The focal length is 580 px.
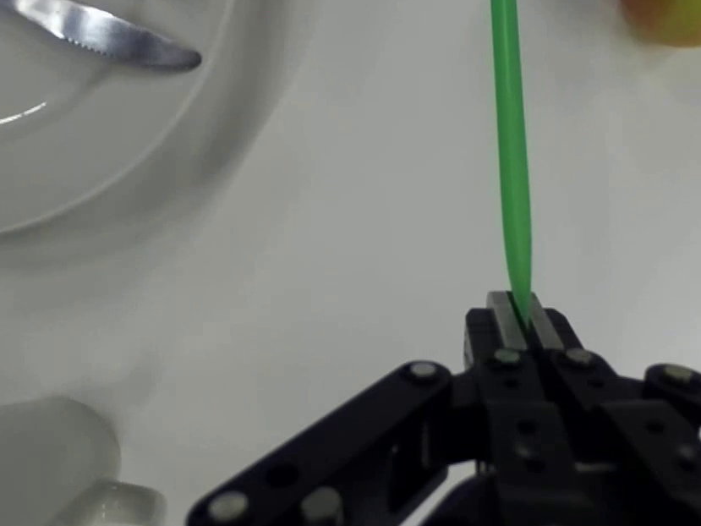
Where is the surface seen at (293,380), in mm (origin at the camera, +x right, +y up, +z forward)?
(-26, -54, 271)

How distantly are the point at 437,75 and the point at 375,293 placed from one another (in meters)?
0.106

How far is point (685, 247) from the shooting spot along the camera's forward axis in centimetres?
26.8

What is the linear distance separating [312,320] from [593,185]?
148mm

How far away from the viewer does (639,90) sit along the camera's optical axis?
0.877 ft

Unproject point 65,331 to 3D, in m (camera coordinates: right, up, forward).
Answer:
(-0.127, -0.031, 0.272)

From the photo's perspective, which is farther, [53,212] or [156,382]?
[156,382]

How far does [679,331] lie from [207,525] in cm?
25.8

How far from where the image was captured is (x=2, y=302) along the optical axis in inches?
10.70

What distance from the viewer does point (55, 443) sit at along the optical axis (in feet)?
0.736

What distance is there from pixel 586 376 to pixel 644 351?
179 millimetres

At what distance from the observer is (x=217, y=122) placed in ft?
0.884

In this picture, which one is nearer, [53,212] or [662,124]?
[53,212]

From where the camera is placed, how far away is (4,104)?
0.264m

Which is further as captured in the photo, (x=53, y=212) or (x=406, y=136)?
(x=406, y=136)

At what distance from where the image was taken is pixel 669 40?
240mm

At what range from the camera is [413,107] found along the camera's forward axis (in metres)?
0.269

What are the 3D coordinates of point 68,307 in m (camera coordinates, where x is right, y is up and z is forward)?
(-0.126, -0.020, 0.272)

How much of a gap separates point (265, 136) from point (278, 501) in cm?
20.7

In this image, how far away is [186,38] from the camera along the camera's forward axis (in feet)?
0.823

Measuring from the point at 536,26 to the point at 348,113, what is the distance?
98 millimetres
